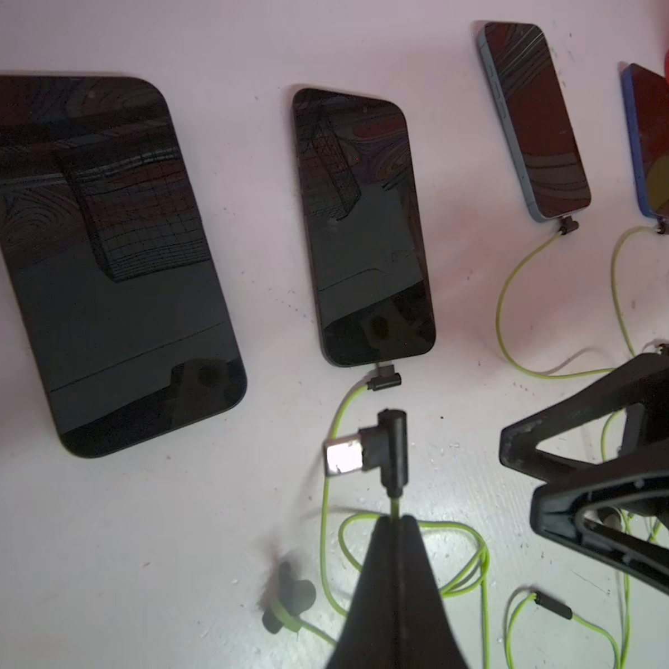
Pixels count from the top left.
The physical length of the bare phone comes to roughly 0.151 m.
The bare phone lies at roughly 0.158 m from the camera.
